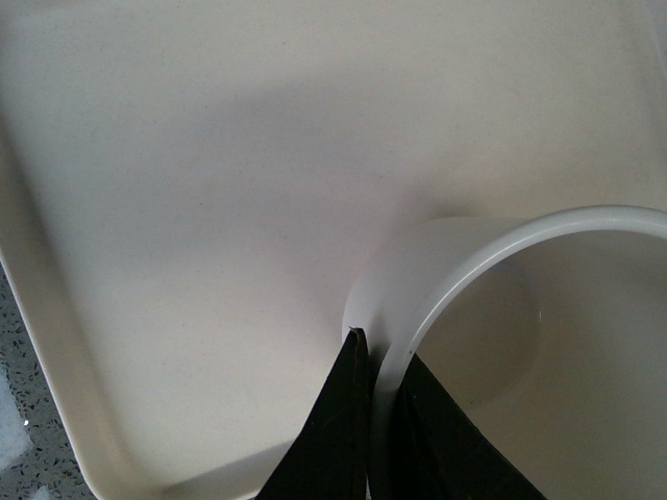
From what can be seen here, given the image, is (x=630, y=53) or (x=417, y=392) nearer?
(x=417, y=392)

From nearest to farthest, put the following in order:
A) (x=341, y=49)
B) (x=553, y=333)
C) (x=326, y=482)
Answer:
(x=326, y=482), (x=553, y=333), (x=341, y=49)

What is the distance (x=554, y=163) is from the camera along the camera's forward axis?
18.8cm

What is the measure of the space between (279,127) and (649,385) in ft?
0.52

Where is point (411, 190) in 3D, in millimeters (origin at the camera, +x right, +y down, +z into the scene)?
(34, -29, 182)

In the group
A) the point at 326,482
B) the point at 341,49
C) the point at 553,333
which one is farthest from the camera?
the point at 341,49

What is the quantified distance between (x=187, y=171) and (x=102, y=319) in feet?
0.23

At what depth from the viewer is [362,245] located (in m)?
0.18

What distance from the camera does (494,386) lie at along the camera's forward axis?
168 millimetres

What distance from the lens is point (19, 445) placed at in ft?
0.55

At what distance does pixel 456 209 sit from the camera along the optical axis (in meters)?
0.18

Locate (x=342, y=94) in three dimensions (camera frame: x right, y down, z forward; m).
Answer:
(0.004, -0.070, 0.180)

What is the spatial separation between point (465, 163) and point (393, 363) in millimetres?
131

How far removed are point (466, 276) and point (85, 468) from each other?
16.9 cm

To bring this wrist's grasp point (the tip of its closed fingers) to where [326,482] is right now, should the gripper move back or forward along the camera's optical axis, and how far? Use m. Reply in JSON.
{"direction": "back", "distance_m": 0.044}

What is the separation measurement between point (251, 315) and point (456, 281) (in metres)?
0.12

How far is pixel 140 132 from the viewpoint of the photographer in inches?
6.80

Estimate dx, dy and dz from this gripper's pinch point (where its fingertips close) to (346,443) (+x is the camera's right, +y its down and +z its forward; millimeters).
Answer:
(-7, 8, -37)

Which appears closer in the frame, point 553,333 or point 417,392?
point 417,392

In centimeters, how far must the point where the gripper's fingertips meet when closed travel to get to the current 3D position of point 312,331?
8.0

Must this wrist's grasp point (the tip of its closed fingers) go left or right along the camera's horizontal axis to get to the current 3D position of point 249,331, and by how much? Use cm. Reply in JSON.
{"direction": "left", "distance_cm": 4.4}

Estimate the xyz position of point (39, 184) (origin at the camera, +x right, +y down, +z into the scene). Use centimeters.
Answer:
(-12.1, -2.9, 16.9)

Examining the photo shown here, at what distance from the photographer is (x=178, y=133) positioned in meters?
0.17

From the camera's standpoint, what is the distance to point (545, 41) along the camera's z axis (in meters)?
0.19

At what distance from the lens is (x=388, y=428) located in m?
0.08

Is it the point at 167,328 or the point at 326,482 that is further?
the point at 167,328

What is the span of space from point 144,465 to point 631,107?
0.27 metres
